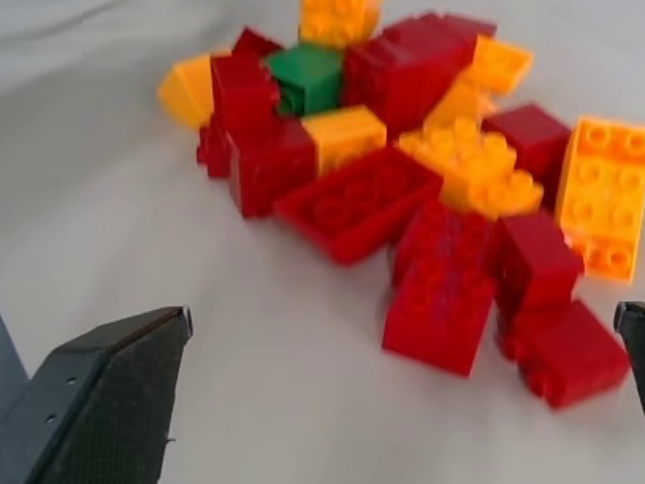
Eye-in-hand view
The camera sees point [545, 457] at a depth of 18.3 centimetres.
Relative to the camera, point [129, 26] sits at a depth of 38.3 centimetres.
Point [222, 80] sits 25.0 centimetres from the camera.
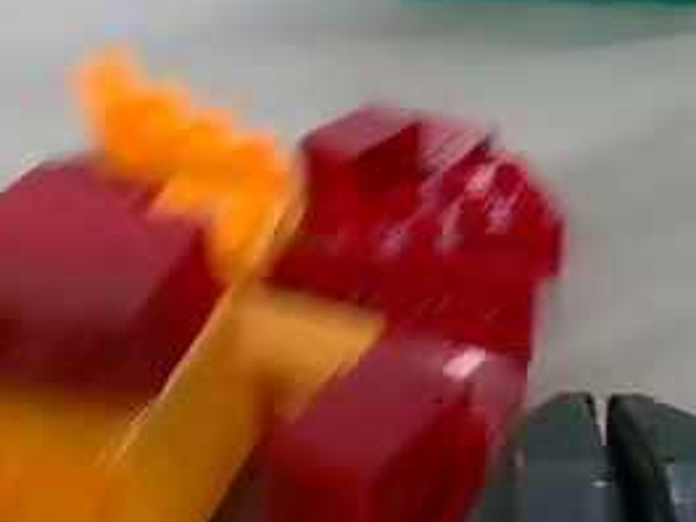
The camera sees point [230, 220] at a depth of 23.6 centimetres.
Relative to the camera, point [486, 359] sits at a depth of 17.6 centimetres.
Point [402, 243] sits 23.2 centimetres from the camera.
